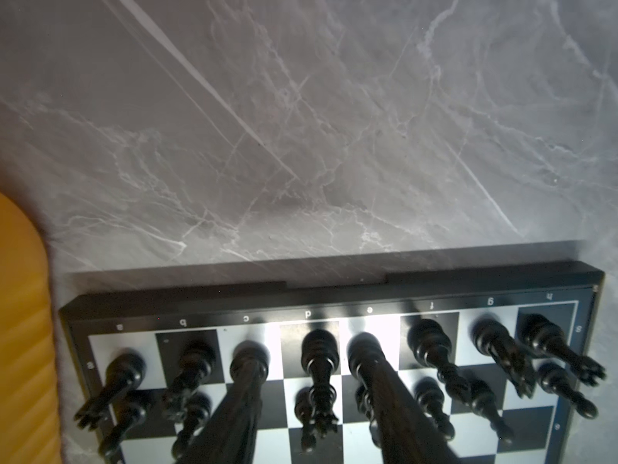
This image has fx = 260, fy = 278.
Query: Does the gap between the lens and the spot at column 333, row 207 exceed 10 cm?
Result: Yes.
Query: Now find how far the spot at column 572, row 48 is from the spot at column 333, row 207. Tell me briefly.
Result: Estimated: 13.5 cm.
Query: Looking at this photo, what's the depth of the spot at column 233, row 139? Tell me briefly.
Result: Looks like 13.0 cm.
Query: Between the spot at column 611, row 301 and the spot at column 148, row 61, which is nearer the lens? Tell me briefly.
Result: That's the spot at column 148, row 61.
